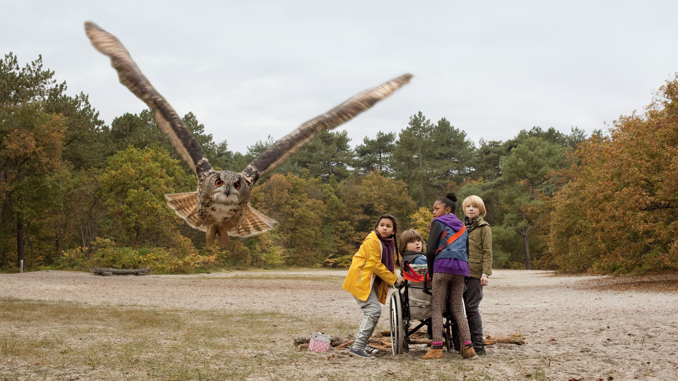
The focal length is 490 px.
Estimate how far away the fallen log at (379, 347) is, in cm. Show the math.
Edge pixels: (368, 343), (388, 350)
Physical size ≈ 25.9 cm
Apparent size = √((388 − 368)² + (350 − 343)²) = 21 px
Depth = focal length × physical size / apparent size = 490 × 25.9 / 21 = 604.3 cm
